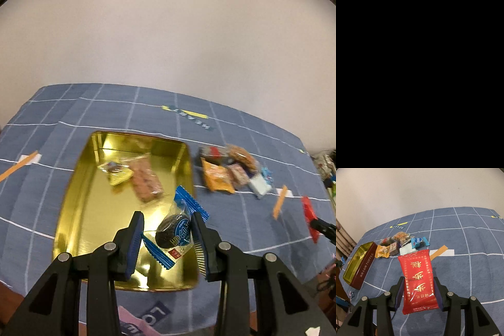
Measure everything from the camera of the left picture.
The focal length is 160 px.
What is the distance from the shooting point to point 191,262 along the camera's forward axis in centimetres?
17.6

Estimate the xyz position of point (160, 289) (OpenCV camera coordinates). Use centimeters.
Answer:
(-0.8, 13.0, 13.5)

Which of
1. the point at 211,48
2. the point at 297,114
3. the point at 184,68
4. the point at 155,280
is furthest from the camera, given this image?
the point at 297,114

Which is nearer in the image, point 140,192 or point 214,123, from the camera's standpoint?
point 140,192

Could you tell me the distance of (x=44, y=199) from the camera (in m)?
0.205

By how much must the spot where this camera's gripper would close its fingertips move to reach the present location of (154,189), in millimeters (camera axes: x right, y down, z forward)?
(-20, -9, 118)

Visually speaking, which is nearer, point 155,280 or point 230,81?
point 155,280

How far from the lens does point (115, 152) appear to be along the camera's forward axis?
0.284 m

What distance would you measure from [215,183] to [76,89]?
50.8cm

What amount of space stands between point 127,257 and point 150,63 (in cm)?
51.4

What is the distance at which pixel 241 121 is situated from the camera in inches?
19.38

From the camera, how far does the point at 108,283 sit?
0.049 m

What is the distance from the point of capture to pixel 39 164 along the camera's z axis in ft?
0.772

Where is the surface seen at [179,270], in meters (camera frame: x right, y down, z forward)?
(0.017, 0.145, 0.193)

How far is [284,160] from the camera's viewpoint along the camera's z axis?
428 millimetres

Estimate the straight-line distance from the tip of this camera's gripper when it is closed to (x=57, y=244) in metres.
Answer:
0.141

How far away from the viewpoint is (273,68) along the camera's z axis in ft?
1.270

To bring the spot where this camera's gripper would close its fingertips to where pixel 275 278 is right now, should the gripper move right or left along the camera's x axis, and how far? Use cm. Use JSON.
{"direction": "right", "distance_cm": 4.7}

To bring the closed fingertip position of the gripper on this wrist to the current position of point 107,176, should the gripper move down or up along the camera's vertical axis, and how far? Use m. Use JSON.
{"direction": "up", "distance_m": 0.027}

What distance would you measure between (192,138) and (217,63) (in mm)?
286

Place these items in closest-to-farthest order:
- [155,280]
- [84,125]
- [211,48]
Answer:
[155,280] → [84,125] → [211,48]

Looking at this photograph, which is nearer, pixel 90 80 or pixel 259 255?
pixel 259 255

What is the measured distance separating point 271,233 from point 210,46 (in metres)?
0.521

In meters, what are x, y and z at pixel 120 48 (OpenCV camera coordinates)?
(-0.144, -0.370, 0.370)

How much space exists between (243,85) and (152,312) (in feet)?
2.116

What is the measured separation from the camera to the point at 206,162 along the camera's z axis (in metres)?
0.292

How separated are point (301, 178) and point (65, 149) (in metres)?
0.679
